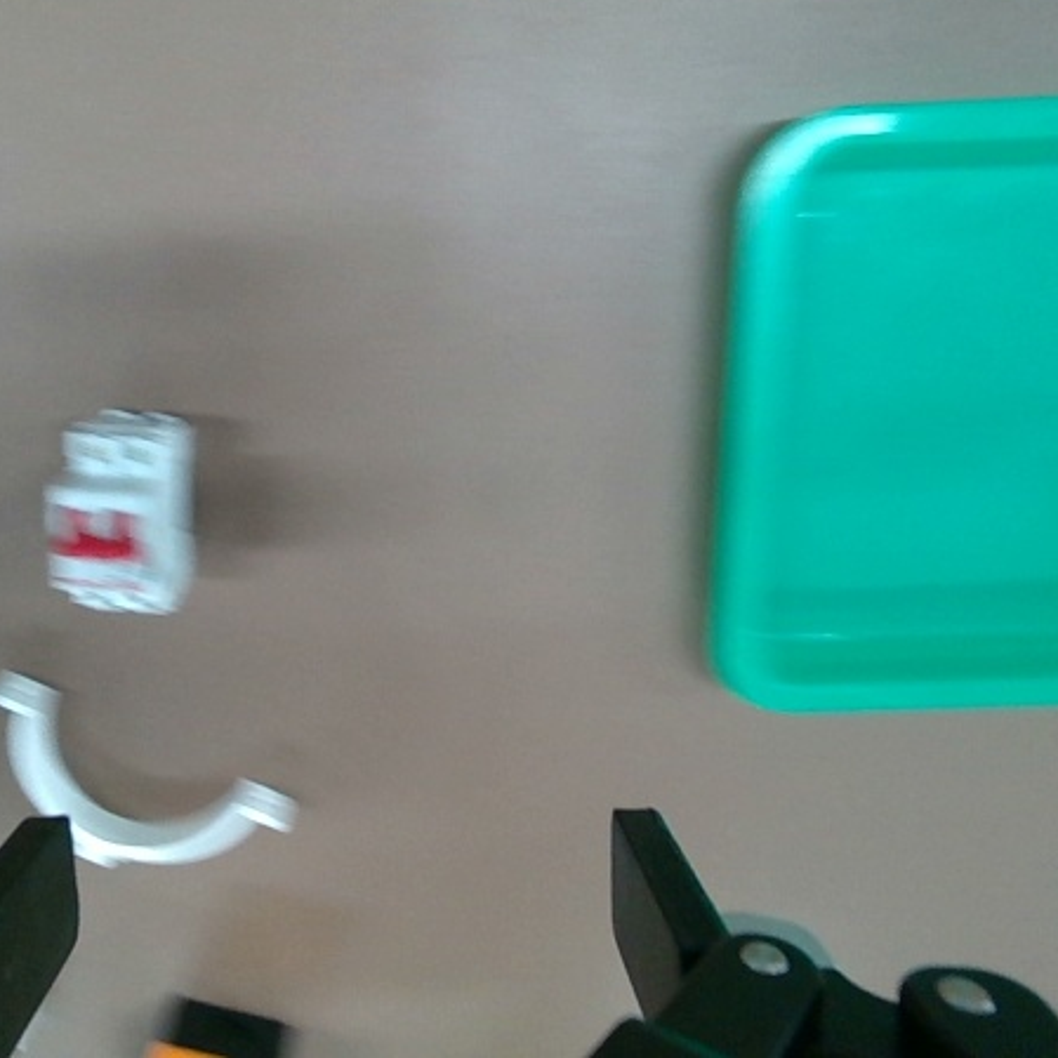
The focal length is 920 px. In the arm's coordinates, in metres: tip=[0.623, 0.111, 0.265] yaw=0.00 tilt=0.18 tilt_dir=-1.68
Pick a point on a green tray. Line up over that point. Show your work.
Green tray: pixel (934, 545)
Spot straight below the gripper: (386, 456)
Offset right in the image ≈ 0.257 m
Offset up in the image ≈ -0.044 m
Image right, in the arm's axes = (cos(yaw), sin(yaw)) = (cos(0.00), sin(0.00)) = (1.000, 0.000)
Image up, in the arm's axes = (-sin(yaw), cos(yaw)) = (0.000, 1.000)
Move = offset right × image right + offset up × image up = 0.257 × (1.000, 0.000) + (-0.044) × (0.000, 1.000) = (0.257, -0.044) m
Goal = tip + move = (0.623, 0.111) + (0.257, -0.044) = (0.880, 0.067) m
Length of the move = √(0.257² + (-0.044)²) = 0.261 m
Lined up to begin with (within 0.02 m)? 0.261 ≥ 0.02, so no
